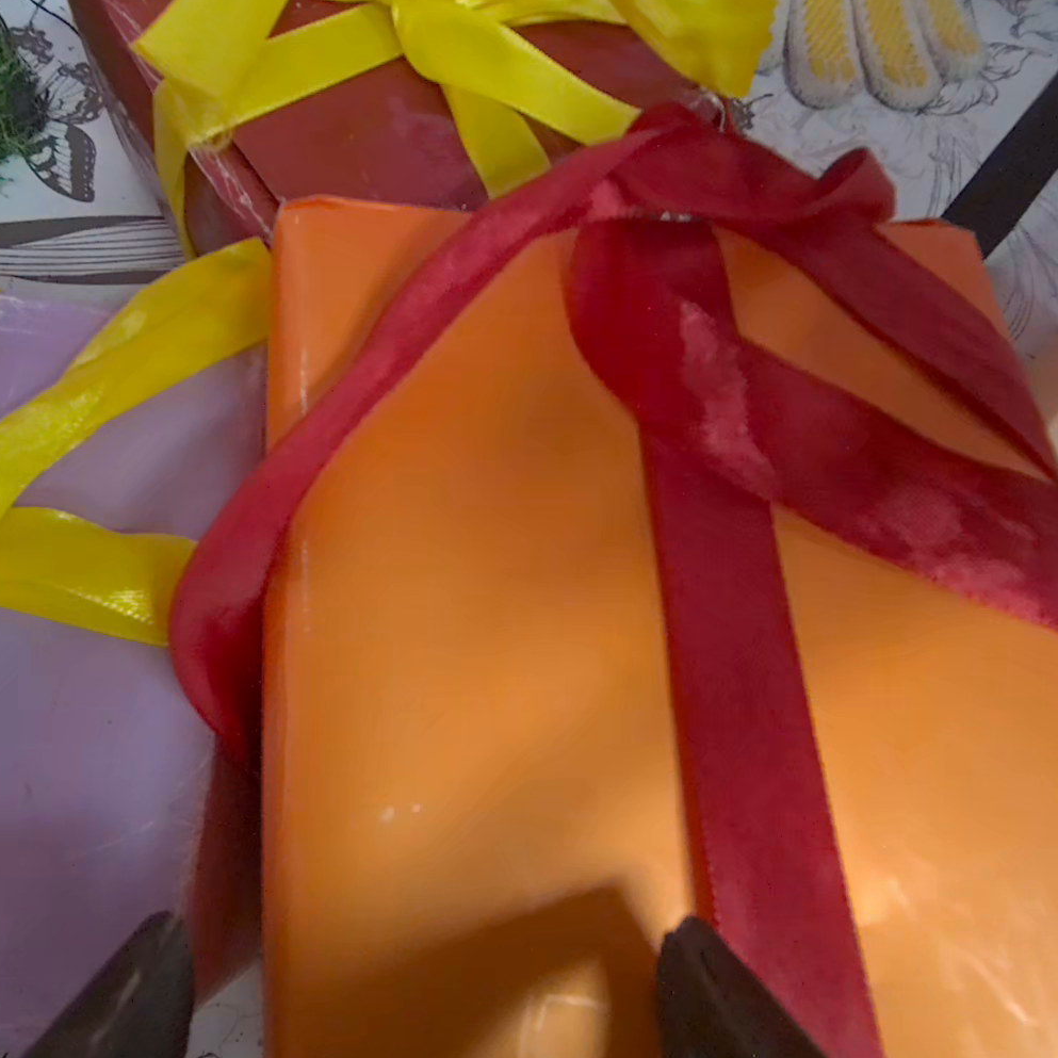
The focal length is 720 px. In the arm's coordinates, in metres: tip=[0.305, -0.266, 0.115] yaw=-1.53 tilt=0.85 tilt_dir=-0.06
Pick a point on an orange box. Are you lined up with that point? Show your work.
Orange box: pixel (478, 886)
Where the gripper would land if lowered vertically: (428, 956)
Gap right in the image ≈ 0.005 m
Gap up in the image ≈ 0.008 m
Image right, in the arm's axes = (cos(yaw), sin(yaw)) = (cos(-1.53), sin(-1.53)) = (0.041, -0.999)
Image up, in the arm's axes = (-sin(yaw), cos(yaw)) = (0.999, 0.041)
Move = gap right · image right + gap up · image up = 0.005 · (0.041, -0.999) + 0.008 · (0.999, 0.041) = (0.008, -0.005) m
Target = tip + move = (0.305, -0.266) + (0.008, -0.005) = (0.313, -0.271) m
Length of the move = √(0.008² + (-0.005)²) = 0.009 m
Lined up (within 0.02 m)? 0.009 < 0.02, so yes
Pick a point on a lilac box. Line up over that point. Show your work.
Lilac box: pixel (31, 744)
Where the gripper would land if lowered vertically: (428, 956)
Gap right in the image ≈ -0.066 m
Gap up in the image ≈ 0.029 m
Image right, in the arm's axes = (cos(yaw), sin(yaw)) = (cos(-1.53), sin(-1.53)) = (0.041, -0.999)
Image up, in the arm's axes = (-sin(yaw), cos(yaw)) = (0.999, 0.041)
Move = gap right · image right + gap up · image up = -0.066 · (0.041, -0.999) + 0.029 · (0.999, 0.041) = (0.026, 0.067) m
Target = tip + move = (0.305, -0.266) + (0.026, 0.067) = (0.331, -0.199) m
Length of the move = √(0.026² + 0.067²) = 0.072 m
Lined up before the move (within 0.02 m)? 0.072 ≥ 0.02, so no
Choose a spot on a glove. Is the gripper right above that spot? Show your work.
Glove: pixel (877, 16)
Where the gripper would land if lowered vertically: (428, 956)
Gap right in the image ≈ 0.214 m
Gap up in the image ≈ 0.340 m
Image right, in the arm's axes = (cos(yaw), sin(yaw)) = (cos(-1.53), sin(-1.53)) = (0.041, -0.999)
Image up, in the arm's axes = (-sin(yaw), cos(yaw)) = (0.999, 0.041)
Move = gap right · image right + gap up · image up = 0.214 · (0.041, -0.999) + 0.340 · (0.999, 0.041) = (0.348, -0.200) m
Target = tip + move = (0.305, -0.266) + (0.348, -0.200) = (0.653, -0.466) m
Length of the move = √(0.348² + (-0.200)²) = 0.401 m
Lined up (within 0.02 m)? 0.401 ≥ 0.02, so no
